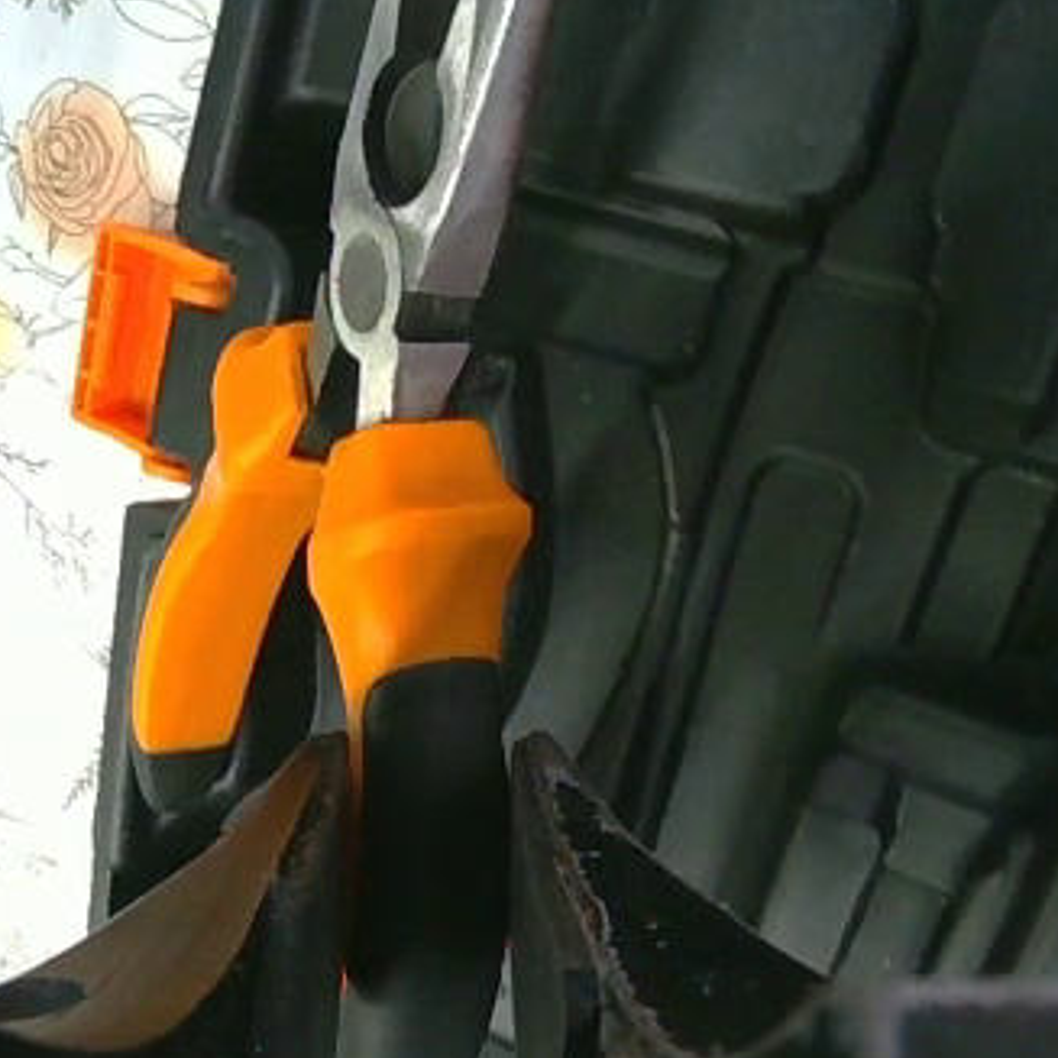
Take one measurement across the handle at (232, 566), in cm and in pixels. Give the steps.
Actual span ≈ 1.5 cm
Endpoints: (166, 547), (281, 581)
Span in the image = √((281 - 166)² + (581 - 547)²) = 120 px
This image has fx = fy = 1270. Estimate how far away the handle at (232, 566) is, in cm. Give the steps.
Distance = focal length · actual span / span in the image = 1270 · 1.5 / 120 = 15.9 cm
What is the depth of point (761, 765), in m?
0.19
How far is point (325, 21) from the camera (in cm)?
17.5
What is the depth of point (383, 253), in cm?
12.5
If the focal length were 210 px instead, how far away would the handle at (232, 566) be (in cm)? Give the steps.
Distance = focal length · actual span / span in the image = 210 · 1.5 / 120 = 2.6 cm
